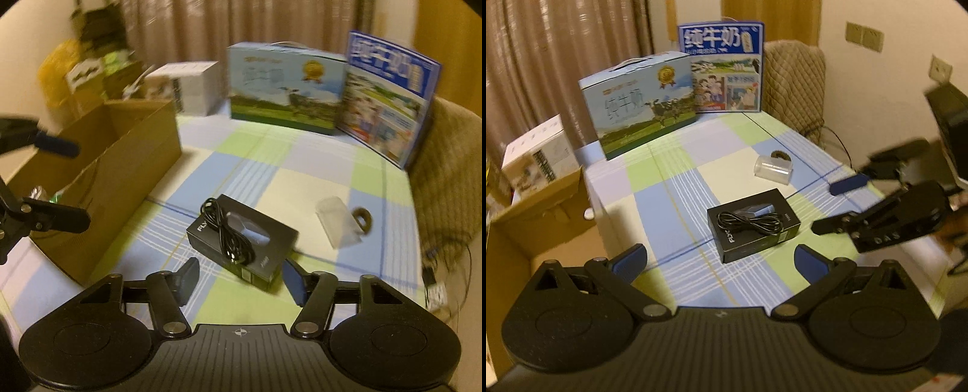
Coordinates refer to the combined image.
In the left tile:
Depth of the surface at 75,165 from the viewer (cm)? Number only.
40.2

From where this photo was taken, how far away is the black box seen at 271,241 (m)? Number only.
0.272

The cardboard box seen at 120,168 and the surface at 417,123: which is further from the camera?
surface at 417,123

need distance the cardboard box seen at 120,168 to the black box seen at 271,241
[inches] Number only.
9.5

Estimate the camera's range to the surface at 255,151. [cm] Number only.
47.3

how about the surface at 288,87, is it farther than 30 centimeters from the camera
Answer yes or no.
Yes.

